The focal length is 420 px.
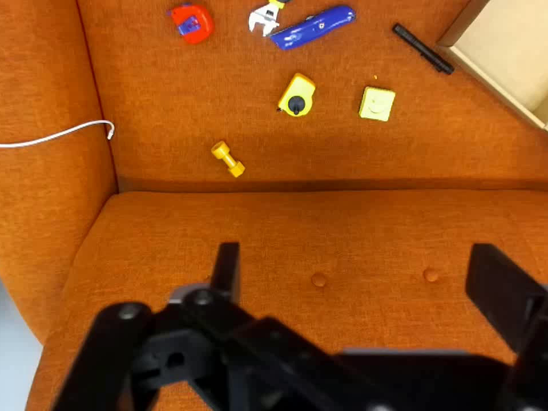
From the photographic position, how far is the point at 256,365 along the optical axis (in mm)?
87

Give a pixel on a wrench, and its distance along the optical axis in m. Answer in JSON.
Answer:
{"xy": [264, 17], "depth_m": 0.676}

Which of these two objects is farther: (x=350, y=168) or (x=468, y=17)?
(x=350, y=168)

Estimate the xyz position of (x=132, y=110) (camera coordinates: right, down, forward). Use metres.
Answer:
(-0.249, -0.167, 0.739)

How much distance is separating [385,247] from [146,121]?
1.537 feet

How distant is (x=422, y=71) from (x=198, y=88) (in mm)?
390

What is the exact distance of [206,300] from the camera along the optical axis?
114mm

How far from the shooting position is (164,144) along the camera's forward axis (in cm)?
76.8

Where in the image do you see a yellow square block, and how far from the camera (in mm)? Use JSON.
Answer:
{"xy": [377, 104], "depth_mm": 728}

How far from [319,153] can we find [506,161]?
364mm

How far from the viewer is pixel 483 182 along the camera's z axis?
0.824 metres

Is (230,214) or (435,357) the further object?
(230,214)

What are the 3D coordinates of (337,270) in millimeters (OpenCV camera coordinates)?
(96, 100, 636)

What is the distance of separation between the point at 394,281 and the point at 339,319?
0.369 ft

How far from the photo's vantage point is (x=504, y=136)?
2.566ft

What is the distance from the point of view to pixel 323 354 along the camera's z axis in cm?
8.8

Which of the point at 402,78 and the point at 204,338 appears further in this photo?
the point at 402,78

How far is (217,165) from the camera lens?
0.790 m

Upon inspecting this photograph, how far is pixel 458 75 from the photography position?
73.0cm

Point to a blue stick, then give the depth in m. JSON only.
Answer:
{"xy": [313, 27], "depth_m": 0.671}
